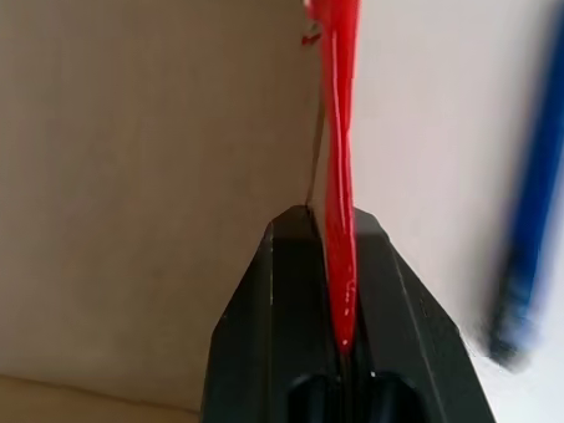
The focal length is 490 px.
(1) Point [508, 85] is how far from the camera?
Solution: about 6.3 in
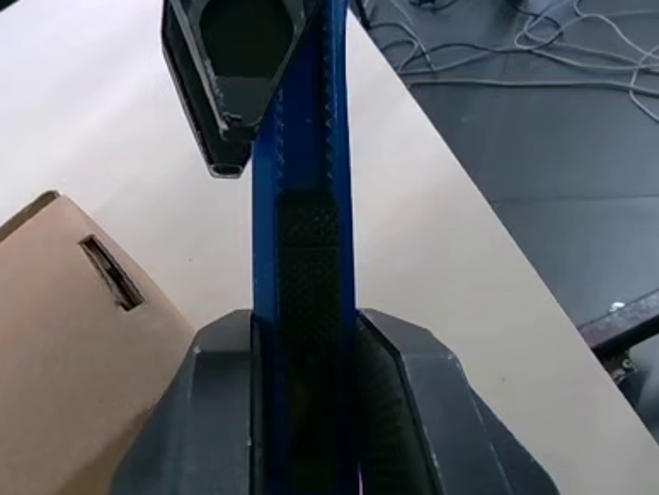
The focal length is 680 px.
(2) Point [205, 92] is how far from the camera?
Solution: about 3.9 in
